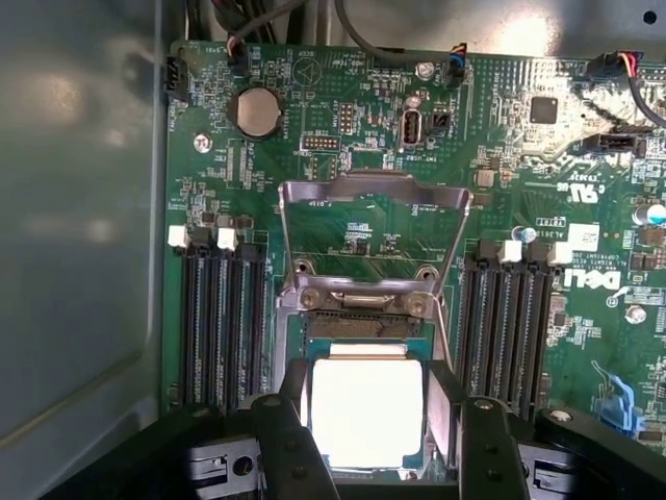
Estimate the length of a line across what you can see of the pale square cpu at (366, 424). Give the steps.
True span ≈ 3.6 cm
Endpoints: (366, 359), (366, 468)
Span in pixels = 468 - 359 = 109 px
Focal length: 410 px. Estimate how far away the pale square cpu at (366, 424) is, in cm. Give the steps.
Distance = focal length * true span / span in pixels = 410 * 3.6 / 109 = 13.5 cm
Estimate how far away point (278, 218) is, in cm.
18.1
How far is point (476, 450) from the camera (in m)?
0.083
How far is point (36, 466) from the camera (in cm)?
11.8
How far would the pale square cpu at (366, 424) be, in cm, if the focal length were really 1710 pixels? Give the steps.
Distance = focal length * true span / span in pixels = 1710 * 3.6 / 109 = 56.5 cm
